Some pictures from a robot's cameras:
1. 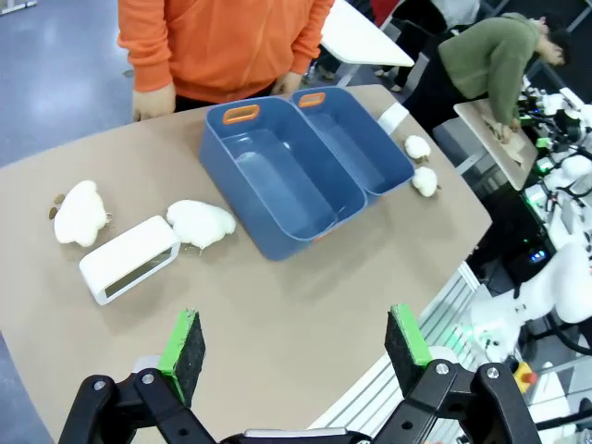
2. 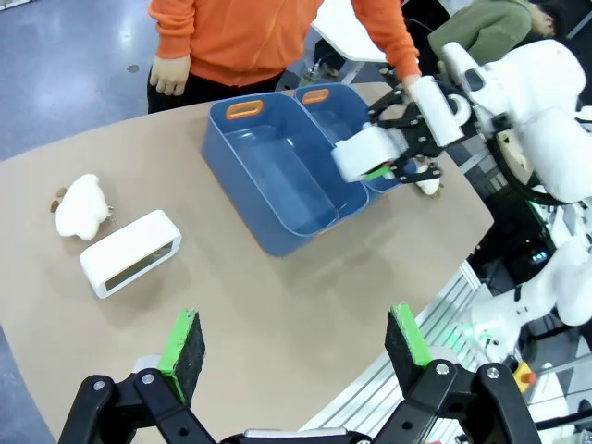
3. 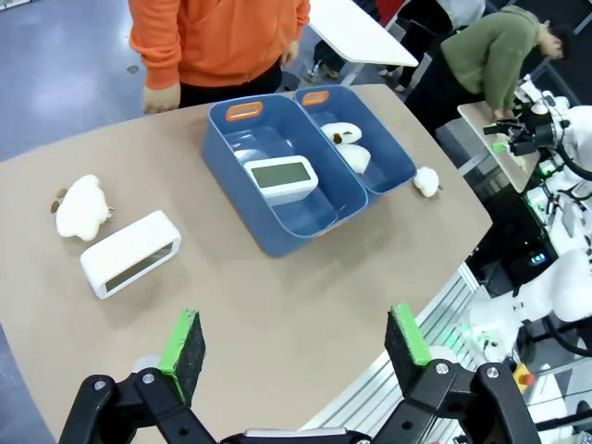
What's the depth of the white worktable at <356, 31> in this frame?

The camera is 125.0 cm from the white worktable at <356, 31>.

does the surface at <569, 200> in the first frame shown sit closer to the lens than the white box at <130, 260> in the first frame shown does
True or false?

False

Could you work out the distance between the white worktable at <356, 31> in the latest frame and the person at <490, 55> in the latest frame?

They're about 59.3 cm apart.

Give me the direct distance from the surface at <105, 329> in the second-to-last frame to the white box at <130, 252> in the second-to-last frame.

Around 11.5 cm.

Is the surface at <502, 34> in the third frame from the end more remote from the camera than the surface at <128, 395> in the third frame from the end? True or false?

True

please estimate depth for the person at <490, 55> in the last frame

112.8 cm or so.

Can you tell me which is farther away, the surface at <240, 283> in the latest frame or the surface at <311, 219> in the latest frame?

The surface at <311, 219> in the latest frame lies farther out.

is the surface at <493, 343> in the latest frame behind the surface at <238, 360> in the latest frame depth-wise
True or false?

True

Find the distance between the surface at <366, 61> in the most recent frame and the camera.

114.3 cm, roughly.

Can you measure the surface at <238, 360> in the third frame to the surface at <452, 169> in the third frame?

It's about 88.8 cm.

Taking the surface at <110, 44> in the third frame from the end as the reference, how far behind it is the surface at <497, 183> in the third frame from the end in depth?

The surface at <497, 183> in the third frame from the end is 105.2 cm farther back.

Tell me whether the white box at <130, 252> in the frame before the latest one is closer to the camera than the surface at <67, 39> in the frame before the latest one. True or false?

True

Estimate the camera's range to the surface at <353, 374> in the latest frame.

That's 51.8 cm.

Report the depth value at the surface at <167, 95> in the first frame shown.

Its depth is about 58.9 cm.

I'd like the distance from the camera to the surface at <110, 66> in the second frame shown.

Looks like 168.5 cm.

